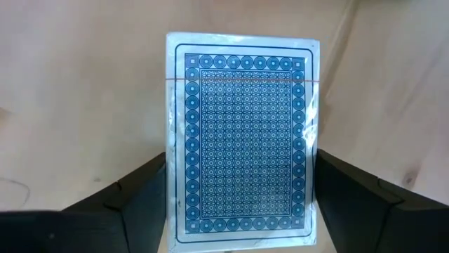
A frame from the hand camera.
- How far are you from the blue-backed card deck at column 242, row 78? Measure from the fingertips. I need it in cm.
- 4.0 cm
